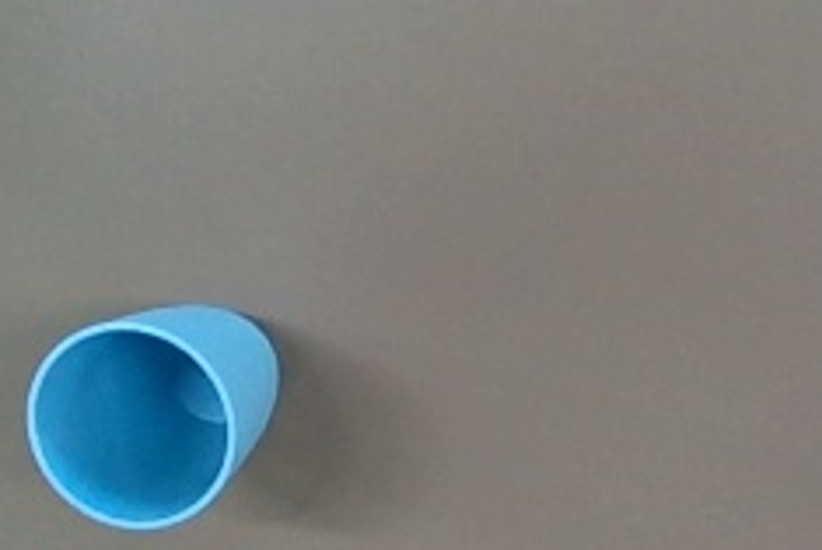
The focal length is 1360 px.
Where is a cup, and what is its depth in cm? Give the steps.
Position in the image: (148, 408)
Endpoints: (32, 449), (276, 388)
Apparent size = √((276 − 32)² + (449 − 388)²) = 252 px
Real size ≈ 10.0 cm
Distance from the camera = focal length × real size ÷ apparent size = 1360 × 10.0 ÷ 252 = 54.0 cm
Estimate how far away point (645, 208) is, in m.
0.58
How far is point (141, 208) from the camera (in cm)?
58.7
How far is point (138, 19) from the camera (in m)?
0.57
